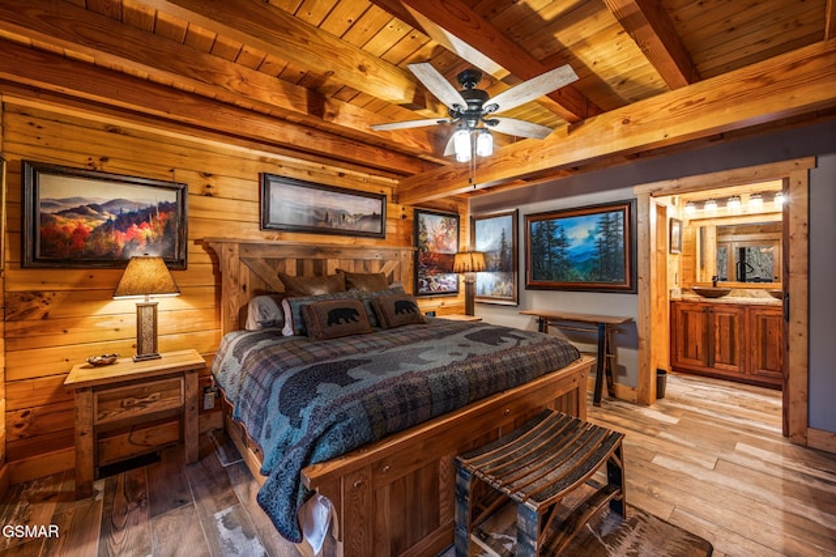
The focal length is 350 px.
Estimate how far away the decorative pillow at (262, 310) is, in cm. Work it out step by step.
Opposite edges: (246, 312), (283, 312)
Physical size ≈ 30.3 cm
Size in pixels = 283 − 246 = 37 px
Depth = focal length × physical size ÷ size in pixels = 350 × 30.3 ÷ 37 = 286.6 cm
